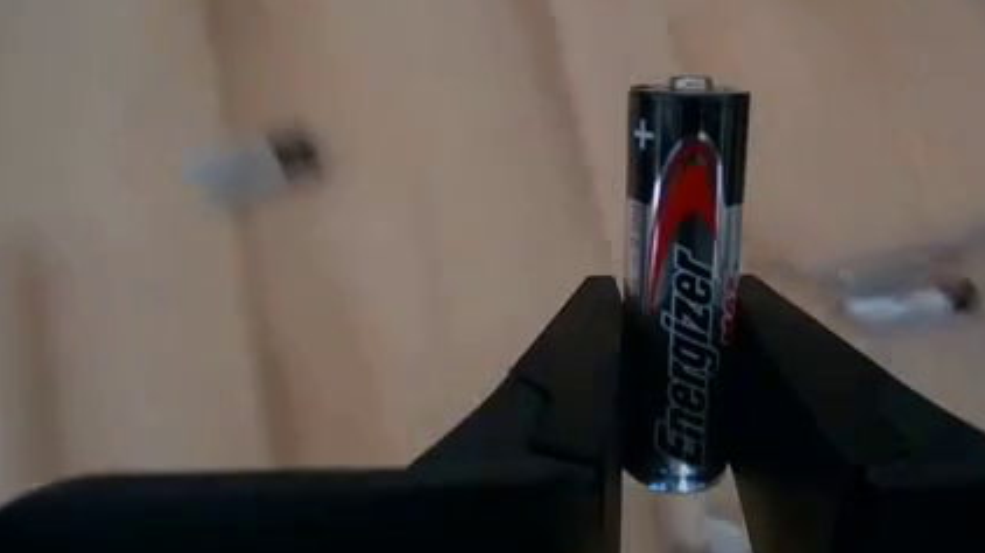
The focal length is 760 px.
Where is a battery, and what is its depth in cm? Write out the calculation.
Pixel: (689, 115)
Edge pixels: (624, 282), (736, 285)
Size in pixels = sqrt((736 - 624)^2 + (285 - 282)^2) = 112 px
Physical size ≈ 1.3 cm
Distance = focal length * physical size / size in pixels = 760 * 1.3 / 112 = 8.8 cm
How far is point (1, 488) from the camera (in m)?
0.264
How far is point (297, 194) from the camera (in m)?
0.295
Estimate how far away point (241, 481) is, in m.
0.034
